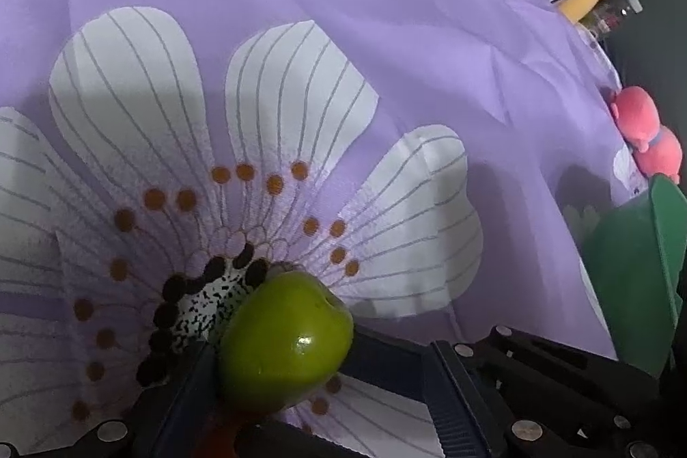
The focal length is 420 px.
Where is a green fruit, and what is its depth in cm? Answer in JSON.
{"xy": [285, 340], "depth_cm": 10.7}
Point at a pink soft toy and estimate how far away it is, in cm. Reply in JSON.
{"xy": [634, 111], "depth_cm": 49.3}
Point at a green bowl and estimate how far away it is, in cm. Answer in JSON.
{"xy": [634, 250], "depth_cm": 20.6}
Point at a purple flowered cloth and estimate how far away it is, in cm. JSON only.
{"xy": [88, 87], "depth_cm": 11.1}
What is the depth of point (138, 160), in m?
0.106
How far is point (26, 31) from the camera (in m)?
0.107
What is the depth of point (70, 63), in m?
0.111
